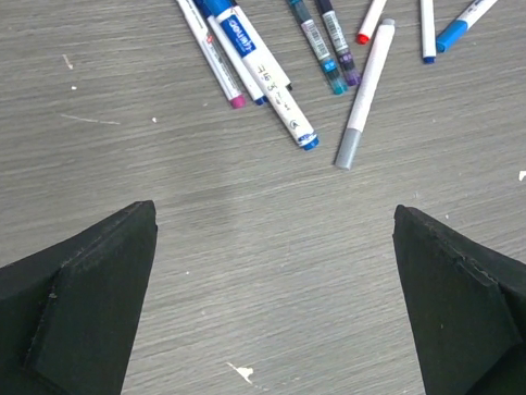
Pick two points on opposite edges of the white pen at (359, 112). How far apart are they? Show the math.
Actual size ≈ 12.2 cm
Edge pixels: (341, 168), (390, 19)
Apparent size = √((390 − 341)² + (168 − 19)²) = 157 px
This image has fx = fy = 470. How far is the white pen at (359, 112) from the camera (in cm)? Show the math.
Depth = focal length × actual size ÷ apparent size = 470 × 12.2 ÷ 157 = 36.5 cm
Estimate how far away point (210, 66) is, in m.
0.334
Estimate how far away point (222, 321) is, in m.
0.330
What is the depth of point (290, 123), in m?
0.334
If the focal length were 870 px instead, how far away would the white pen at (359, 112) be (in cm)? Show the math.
Depth = focal length × actual size ÷ apparent size = 870 × 12.2 ÷ 157 = 67.6 cm
